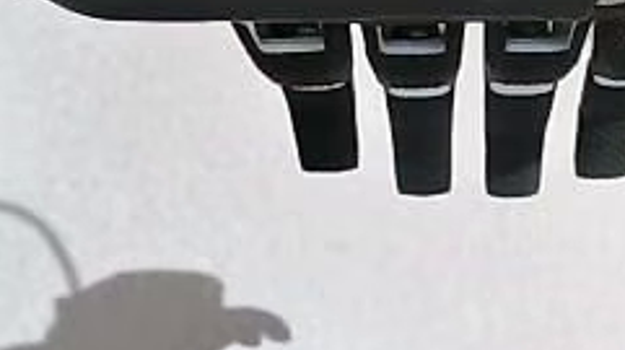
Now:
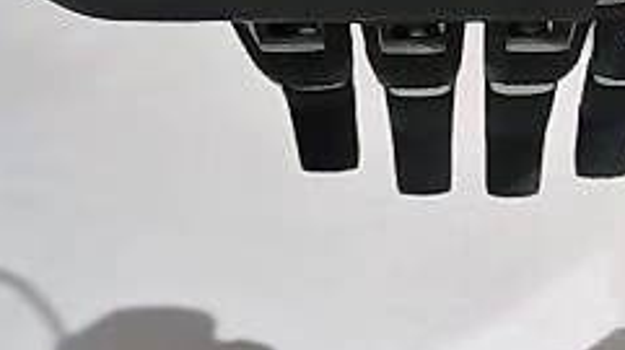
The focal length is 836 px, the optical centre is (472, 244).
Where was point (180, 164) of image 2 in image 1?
[281, 166]
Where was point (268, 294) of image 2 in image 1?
[331, 319]
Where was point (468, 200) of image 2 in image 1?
[555, 279]
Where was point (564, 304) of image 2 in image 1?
out of view
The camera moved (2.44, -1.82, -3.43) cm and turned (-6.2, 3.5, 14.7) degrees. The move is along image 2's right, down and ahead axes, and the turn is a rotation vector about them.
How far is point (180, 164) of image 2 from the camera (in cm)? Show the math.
Same point in image 1: (281, 166)
Lens distortion: small
Corrected for the turn = (281, 166) rotated by (6.2, -3.5, -14.7) degrees = (198, 132)
Disparity in y = 132 - 164 = -32 px
Pixels from centre = 132 - 244 = -112 px
Depth = (focal length * move down - pixels from centre * move ahead) / disparity = (836 * (-1.82) - (-112) * (-3.43)) / (-32) = (-1521.52 - 384.16) / (-32) = -1905.68 / (-32) = 59.6 cm
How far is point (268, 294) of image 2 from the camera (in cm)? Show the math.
Same point in image 1: (331, 319)
Lens distortion: small
Corrected for the turn = (331, 319) rotated by (6.2, -3.5, -14.7) degrees = (292, 270)
Disparity in x = 292 - 268 = 24 px
Pixels from centre = 292 - 472 = -180 px
Depth = (focal length * move right - pixels from centre * move ahead) / disparity = (836 * 2.44 - (-180) * (-3.43)) / 24 = (2039.84 - 617.4) / 24 = 1422.44 / 24 = 59.3 cm
